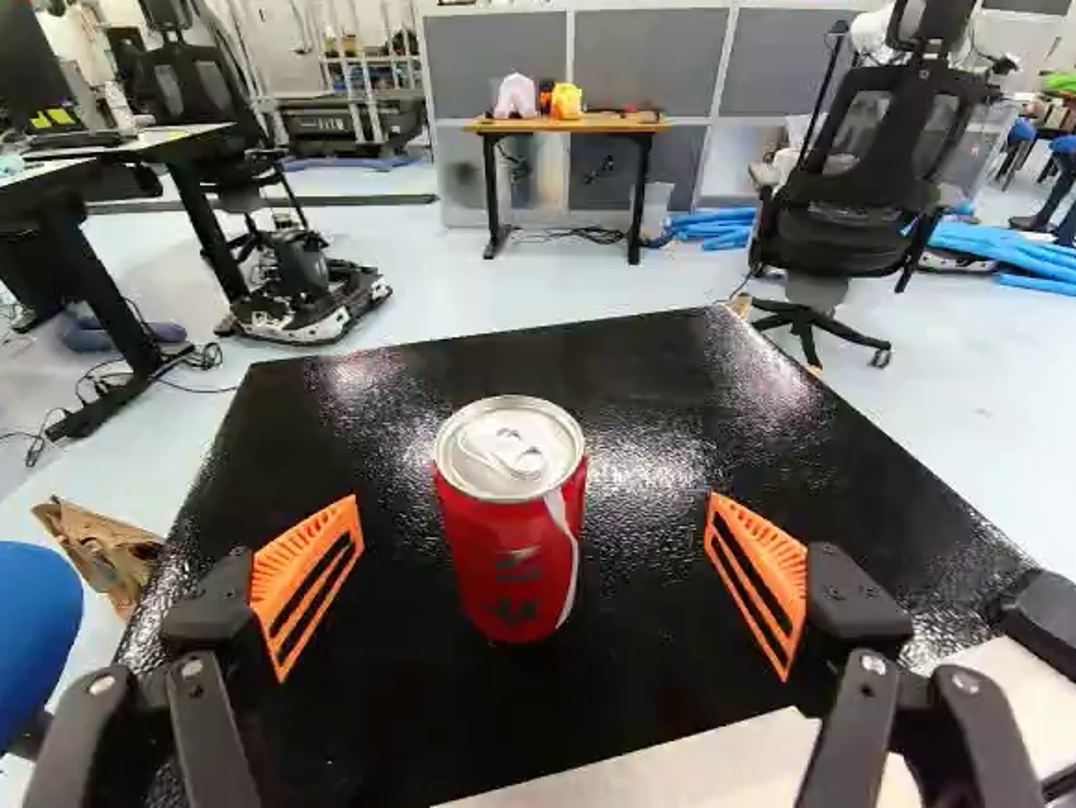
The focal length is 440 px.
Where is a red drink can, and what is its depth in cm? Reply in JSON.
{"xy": [512, 517], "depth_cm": 14.4}
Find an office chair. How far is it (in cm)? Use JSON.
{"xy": [875, 151], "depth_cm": 129.0}
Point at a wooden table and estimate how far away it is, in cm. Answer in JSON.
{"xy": [567, 128], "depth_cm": 213.3}
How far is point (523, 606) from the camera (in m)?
0.180
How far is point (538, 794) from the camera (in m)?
0.161
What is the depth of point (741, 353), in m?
0.386
